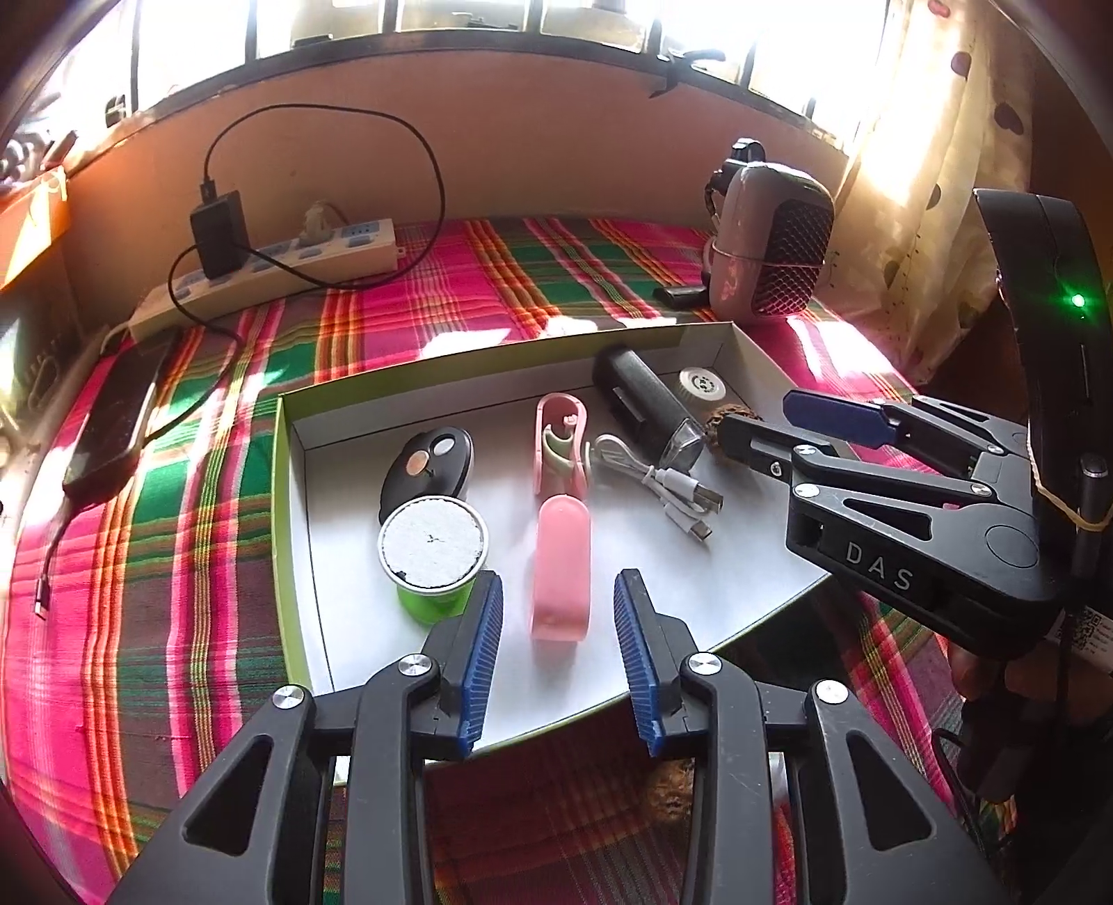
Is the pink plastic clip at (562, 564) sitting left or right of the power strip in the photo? Right
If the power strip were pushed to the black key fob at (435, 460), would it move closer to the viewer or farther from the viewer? Closer
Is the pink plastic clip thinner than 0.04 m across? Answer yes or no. Yes
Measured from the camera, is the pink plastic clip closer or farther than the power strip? Closer
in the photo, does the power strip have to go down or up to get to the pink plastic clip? Down
